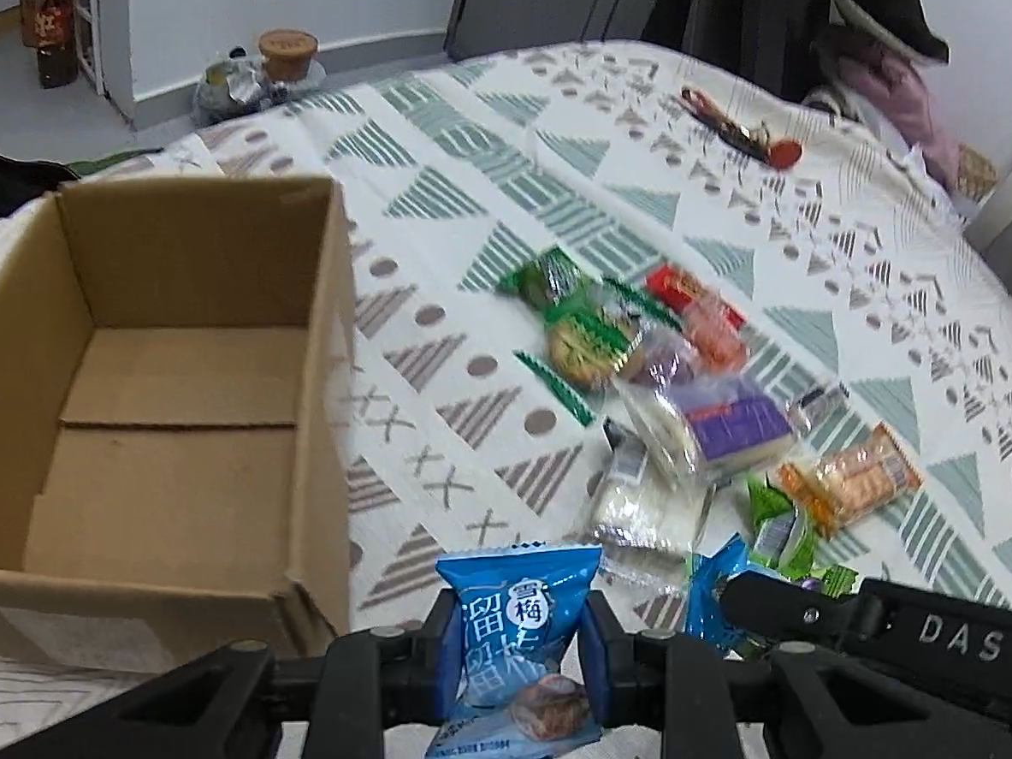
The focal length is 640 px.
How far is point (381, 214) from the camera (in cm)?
40.0
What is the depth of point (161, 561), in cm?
23.9
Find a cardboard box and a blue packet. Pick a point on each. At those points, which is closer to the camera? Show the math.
Cardboard box: at (124, 483), depth ≈ 25.6 cm
Blue packet: at (523, 599), depth ≈ 13.6 cm
Comparison: 13.6 < 25.6
Closer: blue packet
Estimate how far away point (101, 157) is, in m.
1.021
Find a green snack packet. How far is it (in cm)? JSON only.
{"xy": [547, 278], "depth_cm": 37.1}
